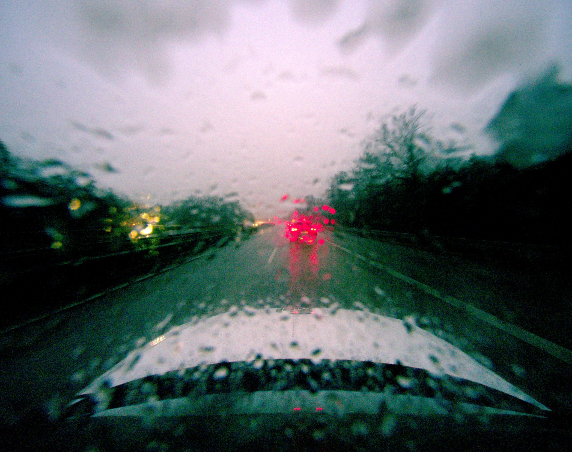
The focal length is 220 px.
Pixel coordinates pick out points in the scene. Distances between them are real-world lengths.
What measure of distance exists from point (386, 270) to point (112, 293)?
7363mm

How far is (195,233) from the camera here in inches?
596

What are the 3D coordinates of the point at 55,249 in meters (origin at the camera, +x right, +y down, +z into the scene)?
(-6.45, 0.65, 6.47)

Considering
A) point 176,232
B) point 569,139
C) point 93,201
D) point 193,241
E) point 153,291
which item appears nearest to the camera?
point 153,291

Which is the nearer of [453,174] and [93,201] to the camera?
[453,174]

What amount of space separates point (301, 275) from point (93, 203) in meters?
44.3

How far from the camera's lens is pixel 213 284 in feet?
19.7

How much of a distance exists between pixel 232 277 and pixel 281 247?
296 inches

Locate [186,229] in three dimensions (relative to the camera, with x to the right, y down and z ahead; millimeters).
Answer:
(-6198, 214, 14142)

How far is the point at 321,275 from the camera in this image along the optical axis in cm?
629

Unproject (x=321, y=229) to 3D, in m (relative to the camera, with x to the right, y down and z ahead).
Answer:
(2.20, 0.18, 13.68)

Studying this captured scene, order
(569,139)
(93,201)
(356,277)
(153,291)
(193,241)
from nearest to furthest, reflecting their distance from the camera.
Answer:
(153,291) < (356,277) < (569,139) < (193,241) < (93,201)

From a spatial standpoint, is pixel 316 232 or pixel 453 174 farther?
pixel 453 174

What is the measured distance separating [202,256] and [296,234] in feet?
18.2

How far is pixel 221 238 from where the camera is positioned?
61.0 feet

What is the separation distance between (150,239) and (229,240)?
9.48 meters

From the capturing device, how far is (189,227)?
46.3 ft

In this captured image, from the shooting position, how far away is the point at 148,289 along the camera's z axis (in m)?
5.48

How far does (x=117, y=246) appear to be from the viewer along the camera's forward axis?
802cm

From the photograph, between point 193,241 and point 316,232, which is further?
point 193,241

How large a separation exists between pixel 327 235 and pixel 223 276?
844cm

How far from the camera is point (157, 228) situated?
35.5 ft

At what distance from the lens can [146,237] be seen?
10.4m
